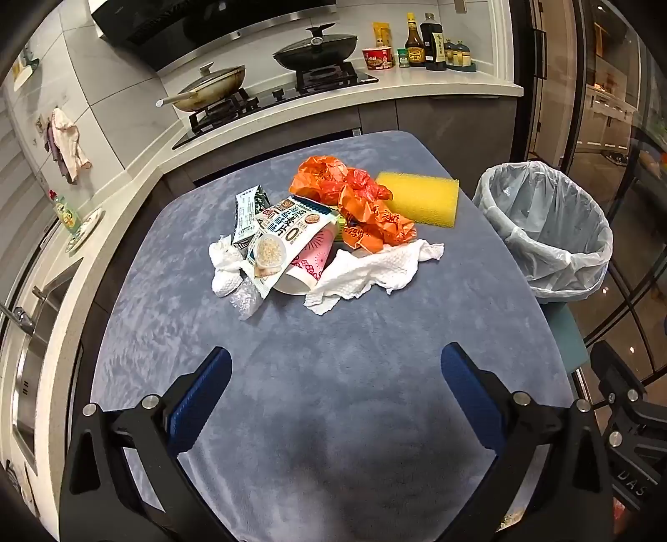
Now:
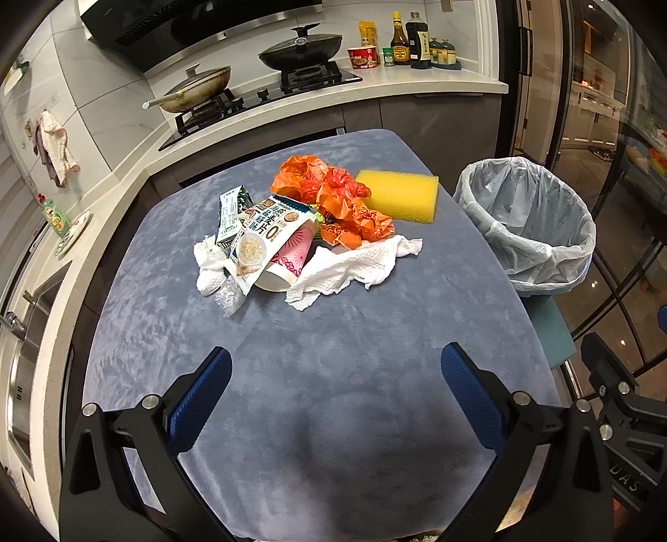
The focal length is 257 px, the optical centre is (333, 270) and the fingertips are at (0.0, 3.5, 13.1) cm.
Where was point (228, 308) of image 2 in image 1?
[245, 311]
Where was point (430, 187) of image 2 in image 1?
[450, 191]
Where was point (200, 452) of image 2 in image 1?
[211, 457]
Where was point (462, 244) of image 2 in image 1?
[482, 249]
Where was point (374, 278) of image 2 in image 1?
[396, 283]
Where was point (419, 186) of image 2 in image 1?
[440, 189]
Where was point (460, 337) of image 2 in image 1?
[480, 344]
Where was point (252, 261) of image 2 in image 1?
[271, 263]
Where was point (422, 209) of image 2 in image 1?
[442, 213]
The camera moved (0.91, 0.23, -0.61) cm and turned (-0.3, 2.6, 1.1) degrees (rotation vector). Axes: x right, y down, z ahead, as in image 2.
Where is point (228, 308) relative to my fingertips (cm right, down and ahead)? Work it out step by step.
Same point in image 1: (245, 311)
Lens distortion: small
With the camera's turn undone = (245, 311) rotated by (0.3, -2.6, -1.1) degrees = (233, 312)
Shift in x = 233 - 228 = 5 px, too small to triangulate
Depth by eye ≈ 26.0 cm
Right of the camera ≈ -11.4 cm
Down from the camera ≈ 4.1 cm
Offset = (right, down, depth) - fingertips = (-11.4, 4.1, 26.0) - (0.0, 3.5, 13.1) = (-11.4, 0.6, 12.9) cm
Between the fingers? no
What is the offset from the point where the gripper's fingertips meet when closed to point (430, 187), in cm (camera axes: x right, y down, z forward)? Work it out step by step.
Same point in image 1: (450, 191)
Lens distortion: too large to triangulate
Depth by eye ≈ 31.3 cm
Right of the camera ≈ 12.8 cm
Down from the camera ≈ -11.1 cm
Offset = (right, down, depth) - fingertips = (12.8, -11.1, 31.3) - (0.0, 3.5, 13.1) = (12.8, -14.6, 18.2) cm
Between the fingers? no
